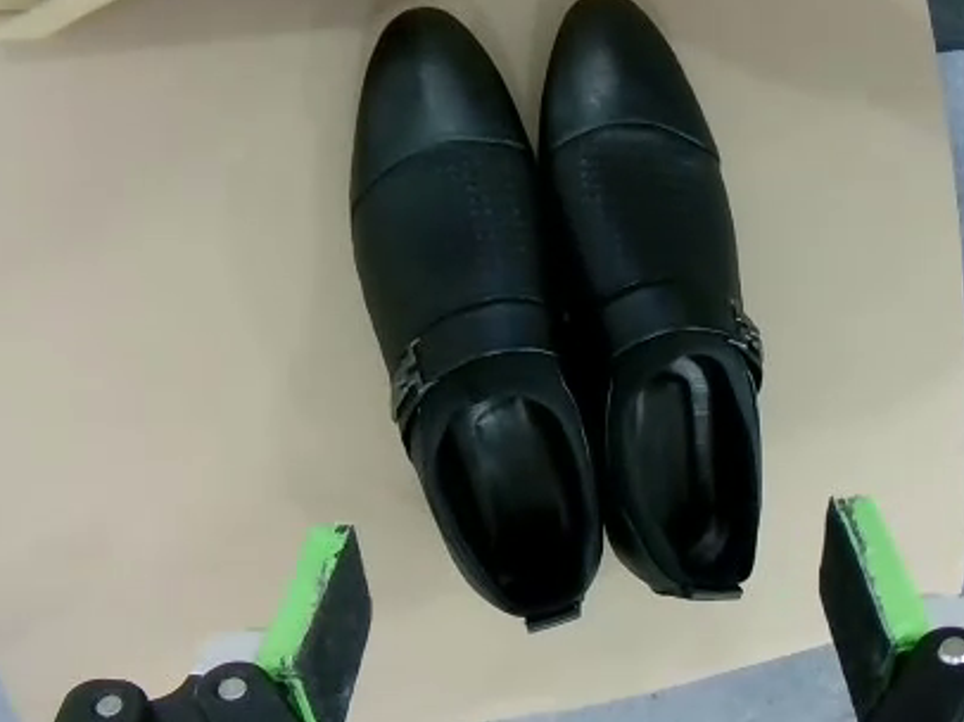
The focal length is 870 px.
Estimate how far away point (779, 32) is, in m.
0.388
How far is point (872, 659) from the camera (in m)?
0.098
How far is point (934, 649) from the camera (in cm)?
8.7
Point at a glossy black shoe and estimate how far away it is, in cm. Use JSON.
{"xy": [663, 343], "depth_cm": 31.1}
